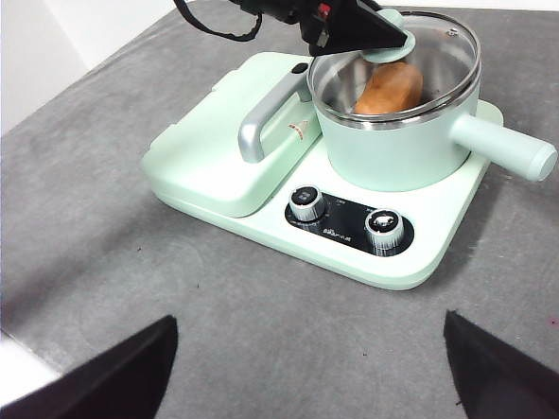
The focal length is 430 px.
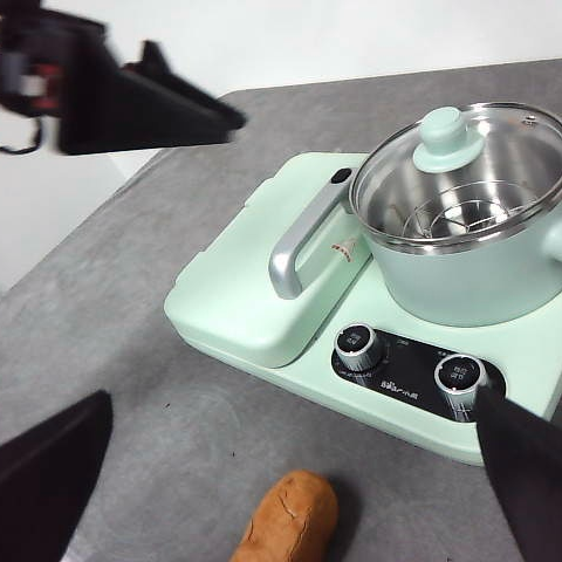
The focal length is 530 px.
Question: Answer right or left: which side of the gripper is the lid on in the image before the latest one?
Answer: right

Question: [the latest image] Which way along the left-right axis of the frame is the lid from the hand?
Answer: right

